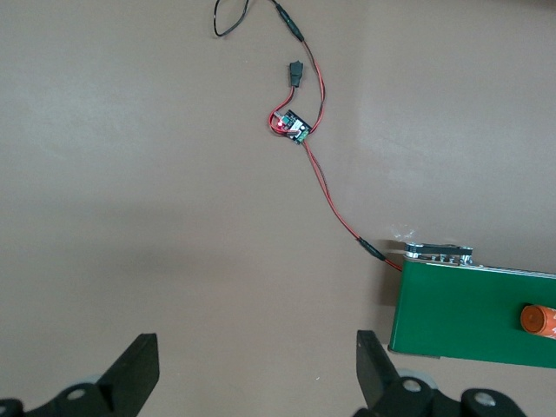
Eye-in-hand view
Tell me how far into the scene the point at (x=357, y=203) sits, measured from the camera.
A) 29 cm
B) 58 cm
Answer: B)
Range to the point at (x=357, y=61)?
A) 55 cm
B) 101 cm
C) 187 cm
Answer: A)
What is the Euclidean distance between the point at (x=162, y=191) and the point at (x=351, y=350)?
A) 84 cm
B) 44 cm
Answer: B)
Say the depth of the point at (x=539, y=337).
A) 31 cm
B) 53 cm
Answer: B)
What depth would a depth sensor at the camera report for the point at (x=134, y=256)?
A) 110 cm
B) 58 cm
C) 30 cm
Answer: B)
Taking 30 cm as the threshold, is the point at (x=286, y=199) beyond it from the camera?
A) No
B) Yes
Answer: B)
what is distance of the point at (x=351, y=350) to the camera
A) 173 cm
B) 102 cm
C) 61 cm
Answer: C)
